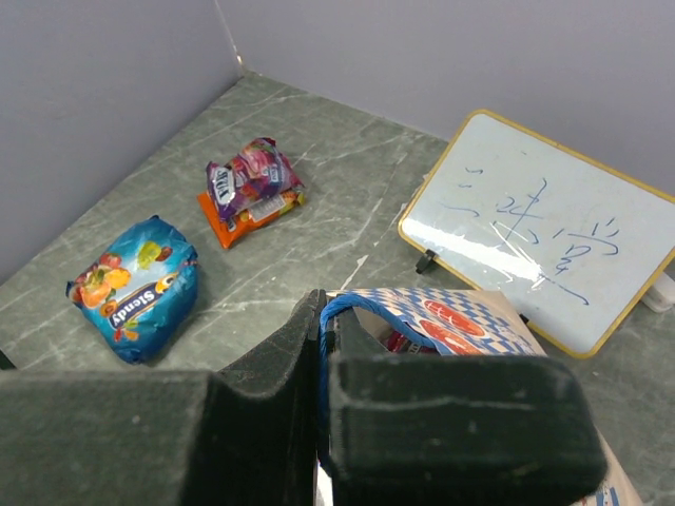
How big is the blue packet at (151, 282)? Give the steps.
Real size: about 16.8 cm
Edge pixels: (99, 330), (192, 246)
Apparent size = sqrt((192 - 99)^2 + (330 - 246)^2) = 125 px
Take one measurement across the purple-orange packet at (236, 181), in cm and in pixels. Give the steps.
Real size: about 13.8 cm
Edge pixels: (209, 194), (287, 159)
Apparent size = sqrt((287 - 209)^2 + (194 - 159)^2) = 85 px
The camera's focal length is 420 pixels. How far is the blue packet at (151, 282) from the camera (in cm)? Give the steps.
Distance = focal length * real size / apparent size = 420 * 16.8 / 125 = 56.4 cm
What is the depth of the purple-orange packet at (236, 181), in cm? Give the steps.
Distance = focal length * real size / apparent size = 420 * 13.8 / 85 = 68.2 cm
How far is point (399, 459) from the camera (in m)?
0.04
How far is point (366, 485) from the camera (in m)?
0.04
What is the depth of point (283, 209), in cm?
68.0
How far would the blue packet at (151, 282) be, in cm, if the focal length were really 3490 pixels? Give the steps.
Distance = focal length * real size / apparent size = 3490 * 16.8 / 125 = 469.1 cm
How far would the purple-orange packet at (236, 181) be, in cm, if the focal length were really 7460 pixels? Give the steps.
Distance = focal length * real size / apparent size = 7460 * 13.8 / 85 = 1211.2 cm
